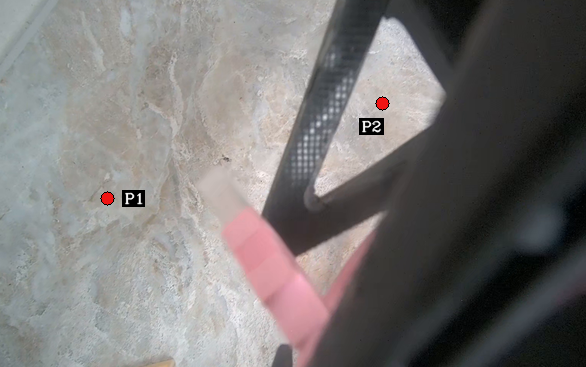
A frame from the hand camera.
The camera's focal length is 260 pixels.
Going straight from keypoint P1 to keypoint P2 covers 31.1 cm.
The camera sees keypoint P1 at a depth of 27.4 cm.
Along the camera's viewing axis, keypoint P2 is 28.9 cm out.
